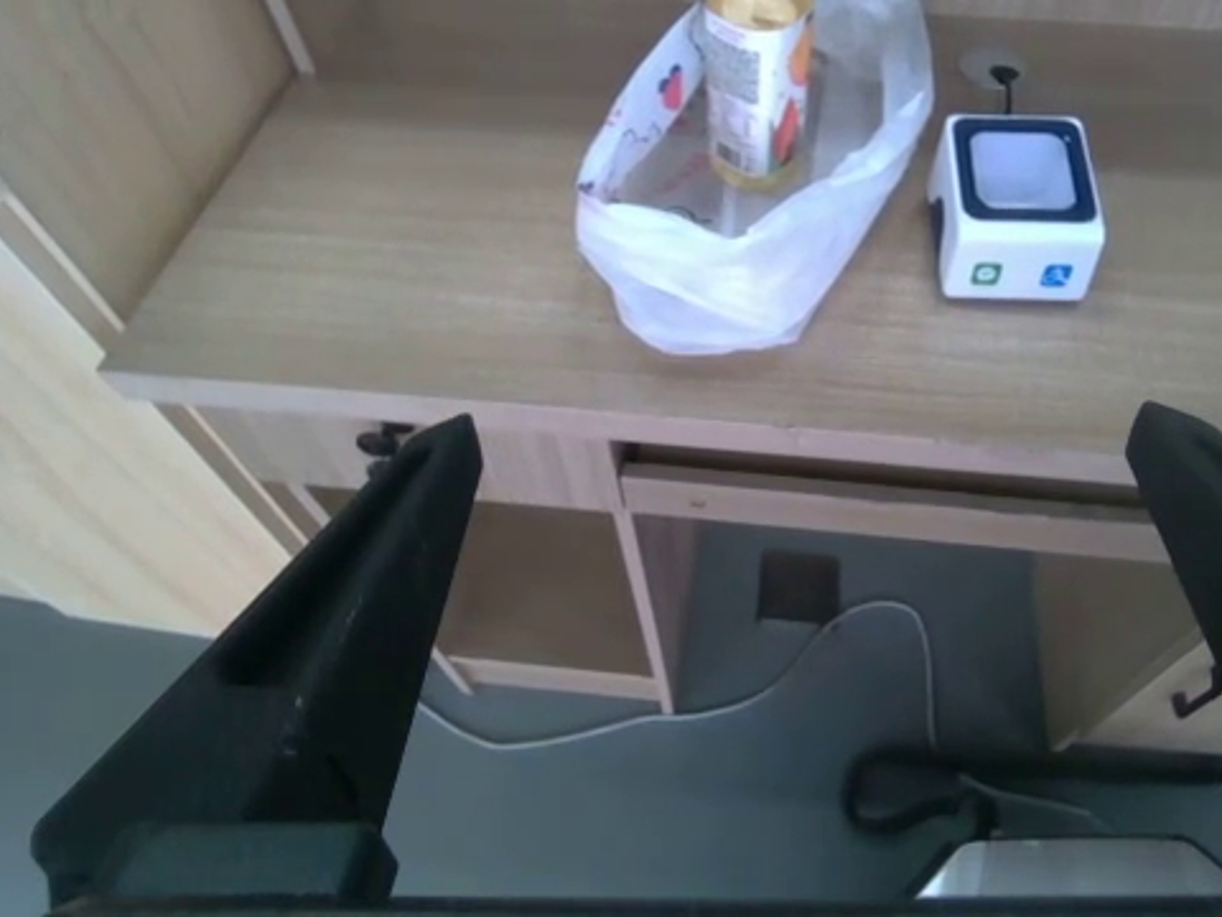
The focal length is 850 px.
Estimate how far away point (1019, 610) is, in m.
1.218
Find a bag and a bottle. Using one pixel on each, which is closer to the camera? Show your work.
Bag: at (719, 258), depth: about 47.3 cm
Bottle: at (759, 49), depth: about 53.5 cm
Depths: 47.3 < 53.5
Closer: bag
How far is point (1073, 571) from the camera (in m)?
1.079
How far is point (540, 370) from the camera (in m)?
0.536
